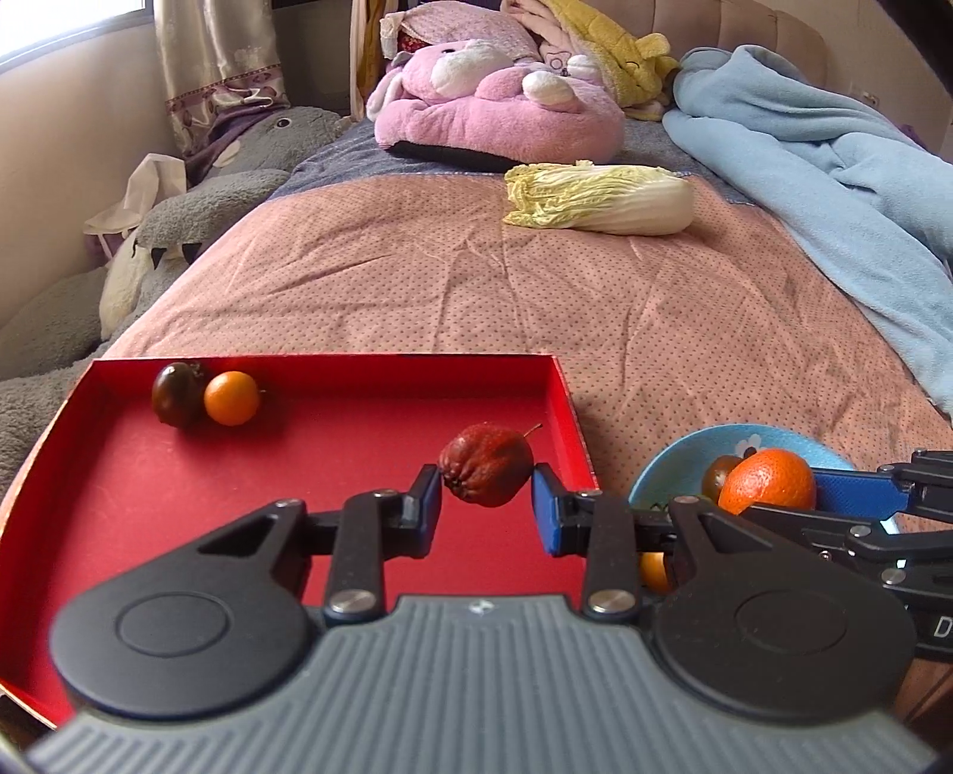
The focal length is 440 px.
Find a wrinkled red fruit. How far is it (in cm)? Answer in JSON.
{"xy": [484, 466], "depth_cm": 14.6}
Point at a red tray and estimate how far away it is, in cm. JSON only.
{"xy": [120, 487], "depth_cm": 19.5}
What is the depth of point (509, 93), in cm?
50.3
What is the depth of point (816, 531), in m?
0.102
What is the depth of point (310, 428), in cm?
24.7
